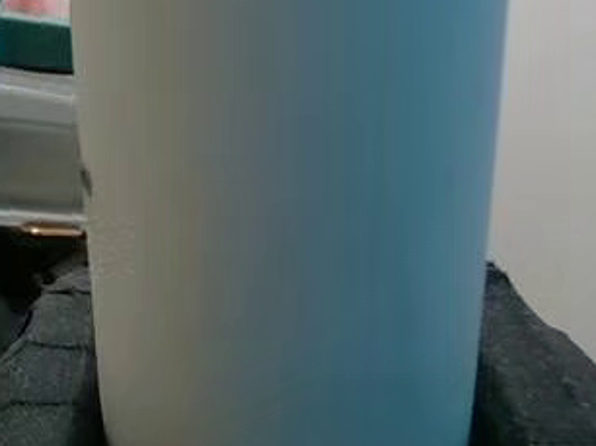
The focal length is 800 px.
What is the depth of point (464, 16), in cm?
5.5
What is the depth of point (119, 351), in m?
0.06
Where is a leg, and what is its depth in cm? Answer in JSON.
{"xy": [285, 166], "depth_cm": 5.3}
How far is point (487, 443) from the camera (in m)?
0.06
